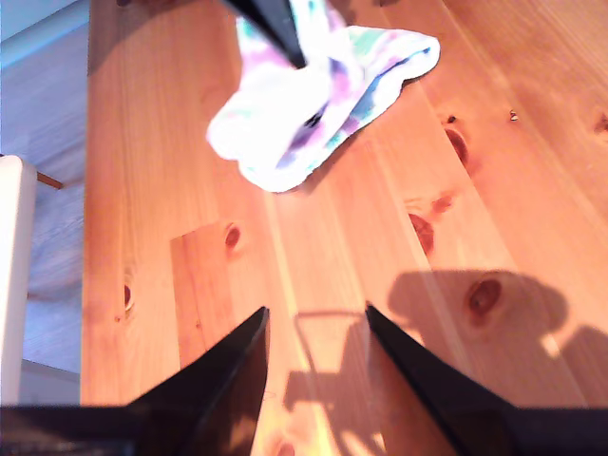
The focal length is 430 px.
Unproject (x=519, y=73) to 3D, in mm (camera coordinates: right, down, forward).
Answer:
(152, -112, 316)

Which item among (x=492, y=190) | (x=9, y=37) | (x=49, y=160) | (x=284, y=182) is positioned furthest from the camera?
(x=9, y=37)

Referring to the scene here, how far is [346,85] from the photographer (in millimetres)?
280

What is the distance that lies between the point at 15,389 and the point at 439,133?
0.395 m

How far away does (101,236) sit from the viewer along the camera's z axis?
1.273 feet

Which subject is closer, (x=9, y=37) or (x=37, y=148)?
(x=37, y=148)

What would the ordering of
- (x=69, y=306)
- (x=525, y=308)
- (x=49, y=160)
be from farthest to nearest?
1. (x=49, y=160)
2. (x=69, y=306)
3. (x=525, y=308)

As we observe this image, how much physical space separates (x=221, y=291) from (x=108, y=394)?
111 mm

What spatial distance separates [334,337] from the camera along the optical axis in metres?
0.282

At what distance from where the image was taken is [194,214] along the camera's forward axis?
14.31 inches

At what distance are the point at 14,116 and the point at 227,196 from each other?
2.046 metres

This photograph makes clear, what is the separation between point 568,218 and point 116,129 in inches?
16.02

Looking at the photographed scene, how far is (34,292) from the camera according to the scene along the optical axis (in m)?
1.448

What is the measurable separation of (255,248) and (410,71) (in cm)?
18.2

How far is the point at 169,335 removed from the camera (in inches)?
12.71

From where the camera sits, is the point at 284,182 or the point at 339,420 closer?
the point at 339,420

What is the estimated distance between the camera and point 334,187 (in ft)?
1.078

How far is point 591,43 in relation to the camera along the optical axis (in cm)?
30.7

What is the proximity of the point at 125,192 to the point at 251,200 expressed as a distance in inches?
5.24

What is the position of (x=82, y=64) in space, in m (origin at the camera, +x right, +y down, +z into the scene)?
(-0.999, -0.720, 1.908)

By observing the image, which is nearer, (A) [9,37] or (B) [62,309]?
(B) [62,309]

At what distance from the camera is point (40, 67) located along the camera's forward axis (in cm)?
201.4

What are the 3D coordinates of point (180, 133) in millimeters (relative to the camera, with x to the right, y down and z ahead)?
(-122, -89, 409)
